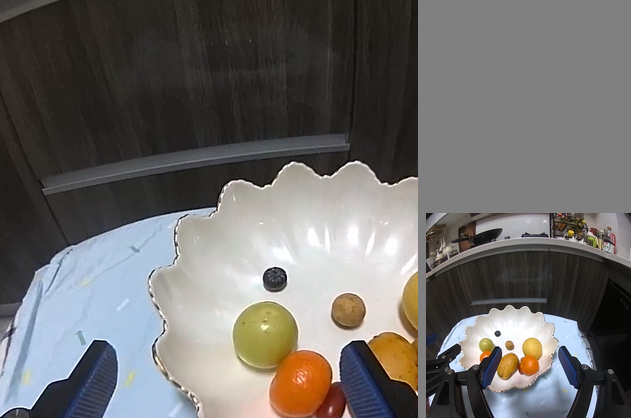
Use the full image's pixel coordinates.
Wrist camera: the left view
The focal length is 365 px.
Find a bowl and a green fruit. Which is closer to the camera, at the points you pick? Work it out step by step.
Bowl: at (351, 209), depth: about 33.5 cm
Green fruit: at (265, 335), depth: about 24.2 cm
Compare the depths: 24.2 < 33.5
Closer to the camera: green fruit
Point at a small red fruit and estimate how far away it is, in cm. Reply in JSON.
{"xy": [331, 406], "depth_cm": 22.2}
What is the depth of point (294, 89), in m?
0.55
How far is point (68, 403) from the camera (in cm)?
7.7
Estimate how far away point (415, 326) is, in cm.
25.3
